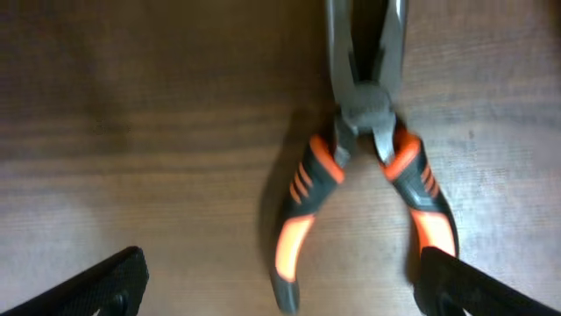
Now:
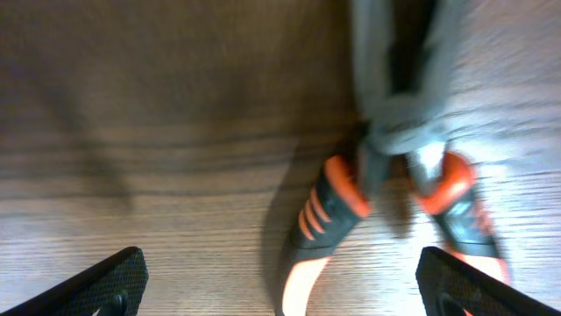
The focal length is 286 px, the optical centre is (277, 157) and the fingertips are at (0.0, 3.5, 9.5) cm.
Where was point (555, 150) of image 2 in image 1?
[481, 132]
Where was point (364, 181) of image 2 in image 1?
[339, 153]
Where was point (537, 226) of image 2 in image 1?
[474, 193]
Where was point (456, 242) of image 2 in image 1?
[412, 205]
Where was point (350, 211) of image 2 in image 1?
[329, 177]
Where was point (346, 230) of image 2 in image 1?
[327, 193]
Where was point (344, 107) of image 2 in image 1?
[321, 96]
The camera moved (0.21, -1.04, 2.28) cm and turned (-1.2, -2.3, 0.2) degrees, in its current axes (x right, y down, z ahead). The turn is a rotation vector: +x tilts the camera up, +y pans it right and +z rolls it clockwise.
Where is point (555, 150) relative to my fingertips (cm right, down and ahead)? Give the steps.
In image 1: (481, 132)
Lens distortion: small
Without the rotation = (481, 132) rotated by (1.2, 2.3, -0.2) degrees = (499, 124)
Disparity in x = 499 − 555 = -56 px
Pixels from centre = 499 − 277 = 222 px
Depth = (focal length × move right − pixels from centre × move ahead) / disparity = (286 × 0.21 − 222 × 2.28) / (-56) = (60.06 − 506.16) / (-56) = -446.1 / (-56) = 8.0 cm
Right of the camera = (x − centre x) × depth / focal length = (555 − 277) × 8.0 / 286 = 7.8 cm
Down from the camera = (y − centre y) × depth / focal length = (150 − 157) × 8.0 / 286 = -0.2 cm
From the fingertips = (right, down, depth) − fingertips = (7.8, -0.2, 8.0) − (0.0, 3.5, 9.5) = (7.8, -3.7, -1.5) cm
Would closing now pinch that exact spot? no
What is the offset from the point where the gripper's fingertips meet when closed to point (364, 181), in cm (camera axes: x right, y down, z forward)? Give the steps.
In image 1: (339, 153)
Lens distortion: small
Without the rotation = (339, 153) rotated by (1.2, 2.3, -0.2) degrees = (351, 147)
Disparity in y = 147 − 181 = -34 px
Pixels from centre = 147 − 157 = -10 px
Depth = (focal length × move down − pixels from centre × move ahead) / disparity = (286 × (-1.04) − (-10) × 2.28) / (-34) = (-297.44 − (-22.8)) / (-34) = -274.64 / (-34) = 8.1 cm
Right of the camera = (x − centre x) × depth / focal length = (364 − 277) × 8.1 / 286 = 2.5 cm
Down from the camera = (y − centre y) × depth / focal length = (181 − 157) × 8.1 / 286 = 0.7 cm
From the fingertips = (right, down, depth) − fingertips = (2.5, 0.7, 8.1) − (0.0, 3.5, 9.5) = (2.5, -2.8, -1.4) cm
Would closing now pinch that exact spot? no
